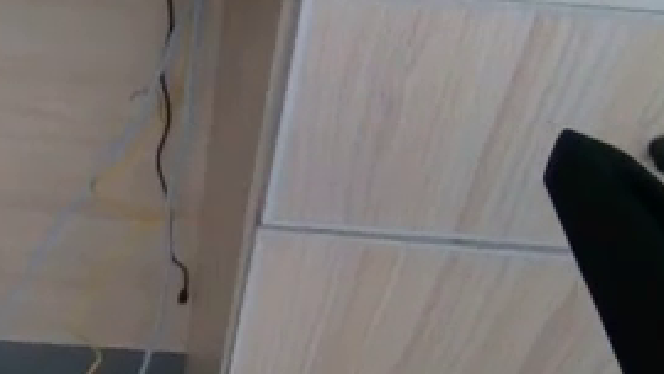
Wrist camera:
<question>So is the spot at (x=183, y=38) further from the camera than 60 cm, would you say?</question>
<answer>Yes.</answer>
